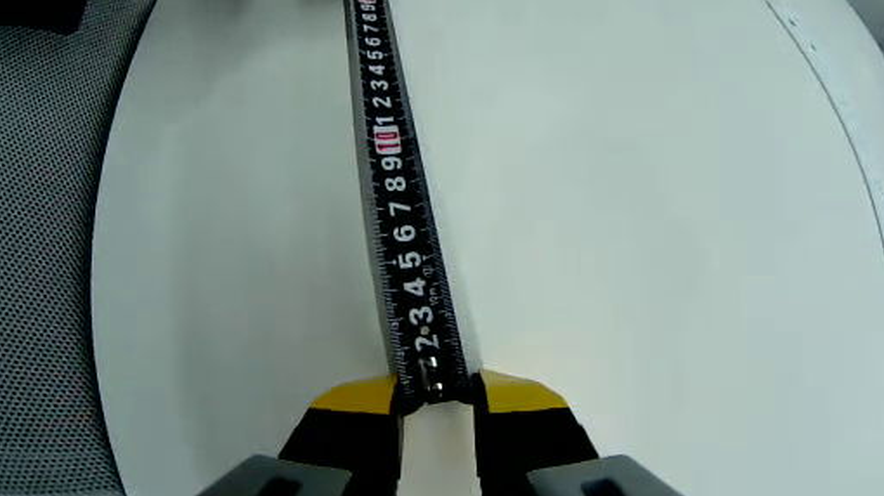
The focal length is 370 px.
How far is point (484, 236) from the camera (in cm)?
14.4
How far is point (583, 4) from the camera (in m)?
0.191
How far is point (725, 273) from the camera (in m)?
0.133
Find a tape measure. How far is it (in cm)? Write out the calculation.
Pixel: (411, 287)
Opposite edges: (365, 194), (425, 183)
Apparent size = sqrt((425 - 365)**2 + (194 - 183)**2) = 61 px
Real size ~ 2.2 cm
Depth = focal length * real size / apparent size = 370 * 2.2 / 61 = 13.3 cm
